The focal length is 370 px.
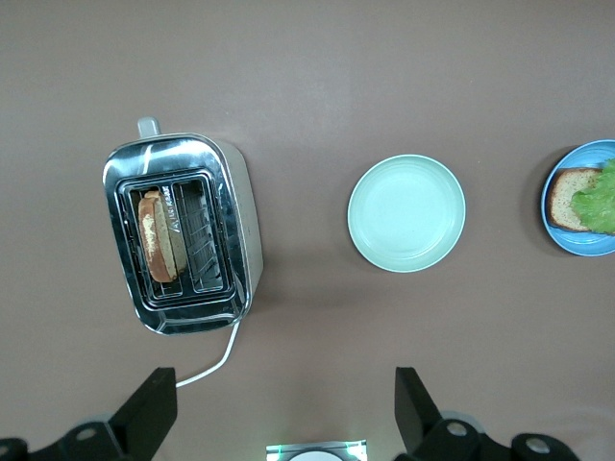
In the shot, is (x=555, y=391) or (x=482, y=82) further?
(x=555, y=391)

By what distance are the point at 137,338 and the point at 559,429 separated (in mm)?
836

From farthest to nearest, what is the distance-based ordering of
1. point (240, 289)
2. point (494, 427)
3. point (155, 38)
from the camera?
point (494, 427) > point (155, 38) > point (240, 289)

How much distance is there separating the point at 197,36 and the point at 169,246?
353mm

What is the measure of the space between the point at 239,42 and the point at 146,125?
0.217 meters

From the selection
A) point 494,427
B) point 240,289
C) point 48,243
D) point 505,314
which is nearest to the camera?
point 240,289

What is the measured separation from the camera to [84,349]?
2.203ft

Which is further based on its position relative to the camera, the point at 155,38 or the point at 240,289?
the point at 155,38

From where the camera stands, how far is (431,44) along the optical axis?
587mm

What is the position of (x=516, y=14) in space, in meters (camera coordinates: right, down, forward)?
(0.325, -0.347, 0.583)

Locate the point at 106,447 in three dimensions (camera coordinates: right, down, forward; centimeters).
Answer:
(-5.4, 5.6, 9.7)

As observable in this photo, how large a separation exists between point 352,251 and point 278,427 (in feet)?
1.234

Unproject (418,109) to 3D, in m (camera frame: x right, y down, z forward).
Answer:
(0.176, -0.204, 0.607)

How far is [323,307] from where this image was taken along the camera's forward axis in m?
0.669

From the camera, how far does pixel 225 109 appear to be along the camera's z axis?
1.962ft

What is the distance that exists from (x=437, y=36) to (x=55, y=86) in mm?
610

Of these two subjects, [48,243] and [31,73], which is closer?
[31,73]

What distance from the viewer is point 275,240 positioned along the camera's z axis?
642 mm

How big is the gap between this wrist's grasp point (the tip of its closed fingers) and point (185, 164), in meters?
0.333

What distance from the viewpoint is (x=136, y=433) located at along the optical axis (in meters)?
0.117

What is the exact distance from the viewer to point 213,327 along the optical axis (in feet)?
1.567

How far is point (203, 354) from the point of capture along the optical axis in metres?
0.681

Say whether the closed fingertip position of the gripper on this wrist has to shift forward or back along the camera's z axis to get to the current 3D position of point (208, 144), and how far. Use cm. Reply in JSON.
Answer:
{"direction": "forward", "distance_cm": 26.9}

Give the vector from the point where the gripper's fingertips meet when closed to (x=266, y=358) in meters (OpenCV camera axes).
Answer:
(-0.071, 0.167, 0.522)

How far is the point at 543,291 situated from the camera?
2.217ft

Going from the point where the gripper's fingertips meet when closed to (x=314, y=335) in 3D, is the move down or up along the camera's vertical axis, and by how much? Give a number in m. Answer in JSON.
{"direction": "down", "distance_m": 0.122}

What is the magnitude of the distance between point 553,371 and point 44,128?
100.3 cm
